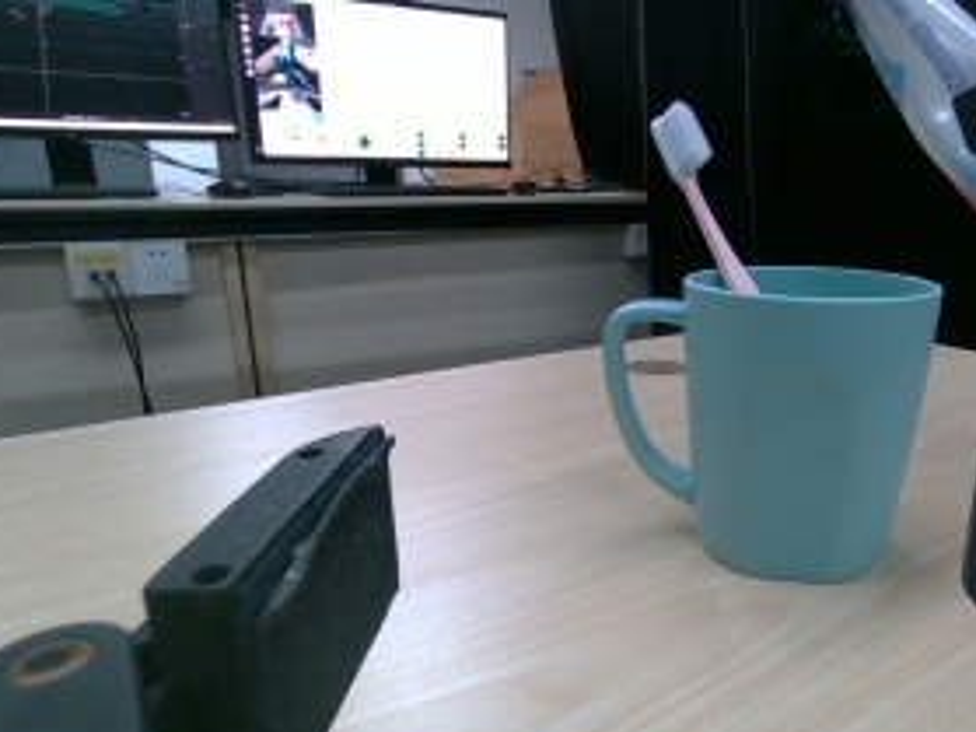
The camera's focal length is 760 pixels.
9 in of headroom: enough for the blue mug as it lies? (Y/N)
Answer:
Y
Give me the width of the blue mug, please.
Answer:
4.2 in
